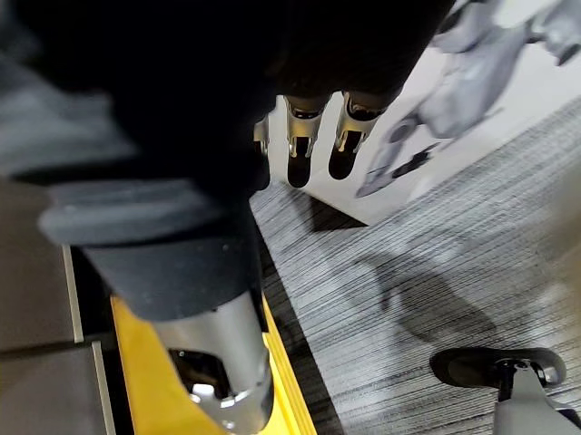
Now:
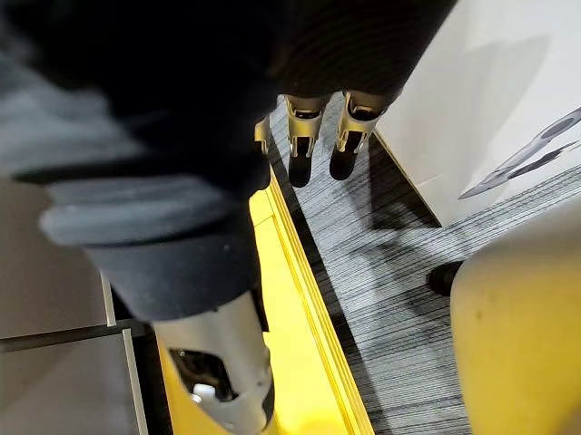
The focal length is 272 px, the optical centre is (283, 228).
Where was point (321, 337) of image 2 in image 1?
hidden
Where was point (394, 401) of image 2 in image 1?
[339, 388]
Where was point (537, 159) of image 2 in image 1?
[408, 160]
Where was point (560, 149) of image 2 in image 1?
[425, 151]
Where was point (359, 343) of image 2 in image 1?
[308, 336]
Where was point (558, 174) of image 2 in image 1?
[457, 175]
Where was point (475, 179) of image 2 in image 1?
[360, 181]
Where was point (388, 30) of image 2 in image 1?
on the gripper
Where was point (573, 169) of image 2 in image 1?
[468, 169]
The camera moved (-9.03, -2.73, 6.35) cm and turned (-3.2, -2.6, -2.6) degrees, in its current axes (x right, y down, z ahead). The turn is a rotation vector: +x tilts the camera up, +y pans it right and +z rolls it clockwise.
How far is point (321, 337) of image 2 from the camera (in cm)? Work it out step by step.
Same point in image 1: hidden, so can't triangulate
Depth by eye ≈ 45.9 cm
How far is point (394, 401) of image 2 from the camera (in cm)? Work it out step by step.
Same point in image 1: (339, 388)
Lens distortion: small
Without the rotation = (339, 388) rotated by (3.2, 2.6, 2.6) degrees = (343, 372)
Disparity in x = 343 - 394 = -51 px
Pixels from centre = 343 - 283 = 60 px
Depth = (focal length × move right - pixels from centre × move ahead) / disparity = (272 × (-9.03) - 60 × 6.35) / (-51) = (-2456.16 - 381) / (-51) = -2837.16 / (-51) = 55.6 cm
